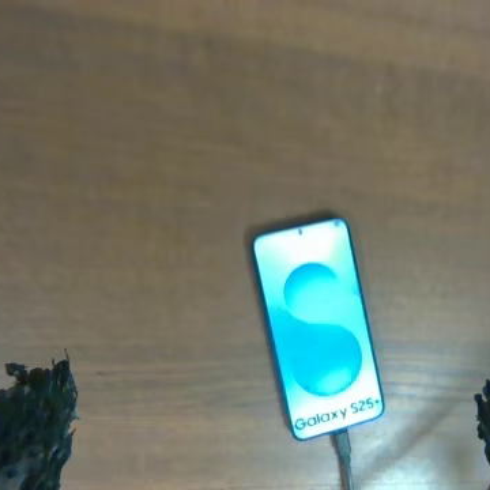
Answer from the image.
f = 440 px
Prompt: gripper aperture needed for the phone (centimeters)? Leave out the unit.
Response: 7.4

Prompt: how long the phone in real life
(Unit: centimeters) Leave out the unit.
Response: 15.7

